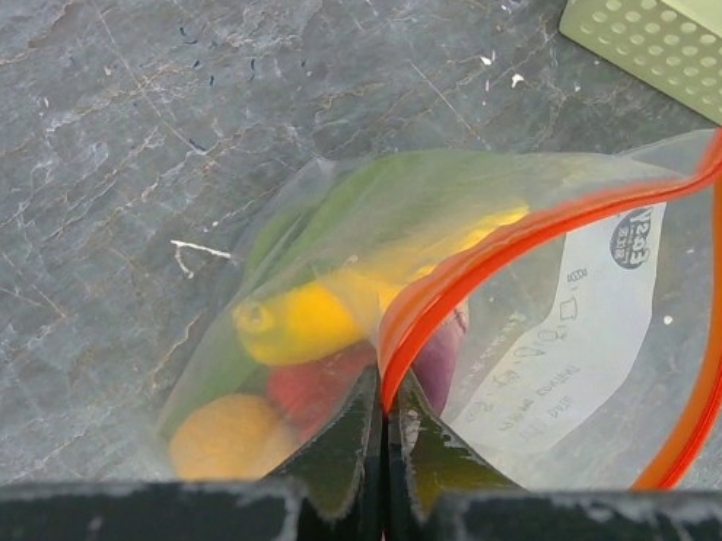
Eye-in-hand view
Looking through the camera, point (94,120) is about 0.353 m away.
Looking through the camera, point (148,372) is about 0.343 m away.
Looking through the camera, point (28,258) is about 0.340 m away.
